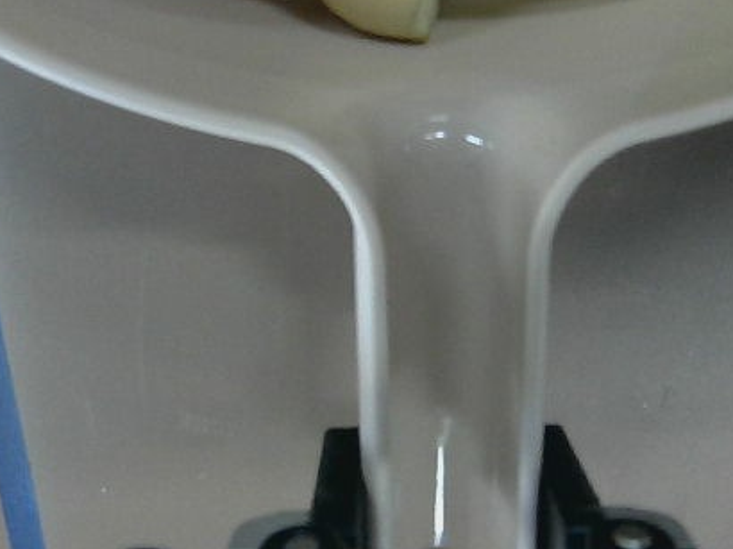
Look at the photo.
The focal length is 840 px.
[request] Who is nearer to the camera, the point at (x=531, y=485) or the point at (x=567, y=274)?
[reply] It's the point at (x=531, y=485).
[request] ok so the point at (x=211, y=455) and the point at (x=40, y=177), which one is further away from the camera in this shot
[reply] That would be the point at (x=211, y=455).
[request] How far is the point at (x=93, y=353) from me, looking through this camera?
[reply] The depth is 0.214 m.
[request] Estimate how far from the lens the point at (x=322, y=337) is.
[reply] Approximately 0.212 m.
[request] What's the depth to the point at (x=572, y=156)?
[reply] 0.133 m.
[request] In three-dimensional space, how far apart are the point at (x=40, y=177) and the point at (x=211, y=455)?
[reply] Best guess: 0.086 m.
